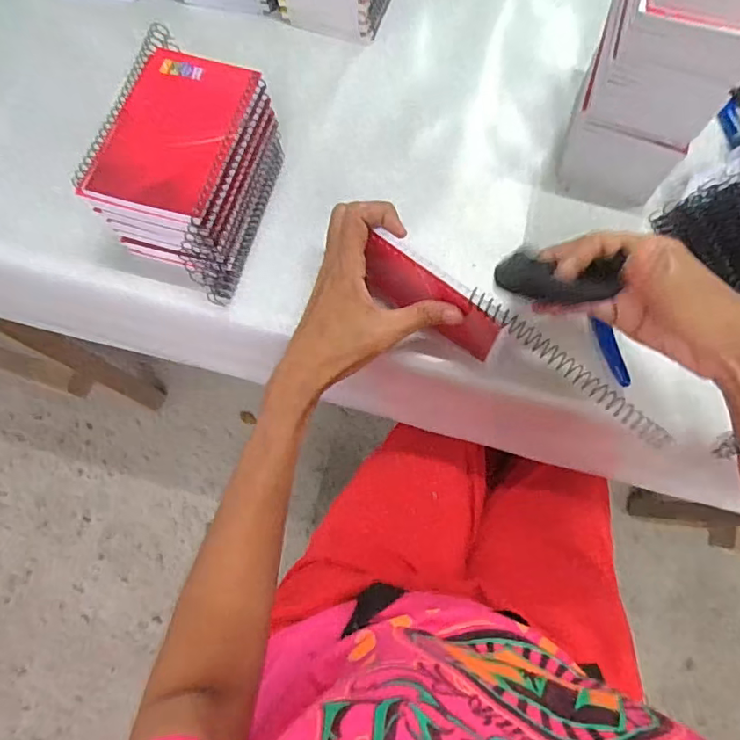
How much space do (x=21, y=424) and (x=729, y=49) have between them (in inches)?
48.52

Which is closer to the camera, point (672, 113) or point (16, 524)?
point (672, 113)

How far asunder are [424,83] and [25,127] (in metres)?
0.352

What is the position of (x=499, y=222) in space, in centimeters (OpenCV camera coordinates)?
(11.1, -12.6, 46.2)

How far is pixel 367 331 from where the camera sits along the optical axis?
36.6 cm

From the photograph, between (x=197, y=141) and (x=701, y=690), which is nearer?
(x=197, y=141)

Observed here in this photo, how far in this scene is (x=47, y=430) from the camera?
1095 mm

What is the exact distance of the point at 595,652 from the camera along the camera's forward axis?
481mm

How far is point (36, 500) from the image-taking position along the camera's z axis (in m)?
1.050

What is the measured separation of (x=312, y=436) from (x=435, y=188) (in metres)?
0.732

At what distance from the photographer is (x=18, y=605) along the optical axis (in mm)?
996

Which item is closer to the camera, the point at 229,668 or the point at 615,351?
the point at 229,668

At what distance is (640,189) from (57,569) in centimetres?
113.3

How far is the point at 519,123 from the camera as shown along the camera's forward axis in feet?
1.604

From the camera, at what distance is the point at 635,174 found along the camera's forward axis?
44.0 cm

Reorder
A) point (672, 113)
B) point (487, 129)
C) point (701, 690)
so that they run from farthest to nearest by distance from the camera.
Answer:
point (701, 690)
point (487, 129)
point (672, 113)

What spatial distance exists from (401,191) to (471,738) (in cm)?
39.2

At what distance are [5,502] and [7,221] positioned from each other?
0.832m

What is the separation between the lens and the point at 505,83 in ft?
1.638

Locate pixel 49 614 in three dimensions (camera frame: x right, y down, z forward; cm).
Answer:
(-59.3, 45.3, 99.8)

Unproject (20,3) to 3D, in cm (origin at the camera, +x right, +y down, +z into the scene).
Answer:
(-32.2, -33.7, 49.6)

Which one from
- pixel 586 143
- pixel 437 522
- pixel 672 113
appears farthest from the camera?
pixel 437 522

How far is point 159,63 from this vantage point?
1.264 feet
